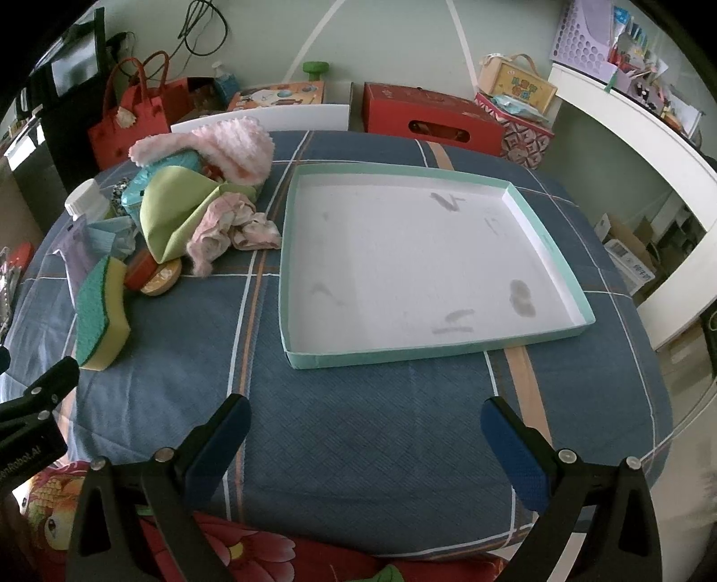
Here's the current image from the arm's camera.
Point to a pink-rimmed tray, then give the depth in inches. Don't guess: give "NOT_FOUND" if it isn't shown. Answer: NOT_FOUND
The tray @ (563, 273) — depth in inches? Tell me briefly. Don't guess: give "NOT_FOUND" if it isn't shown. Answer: Somewhere near 10.1in.
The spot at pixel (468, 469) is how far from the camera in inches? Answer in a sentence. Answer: That's 6.3in.
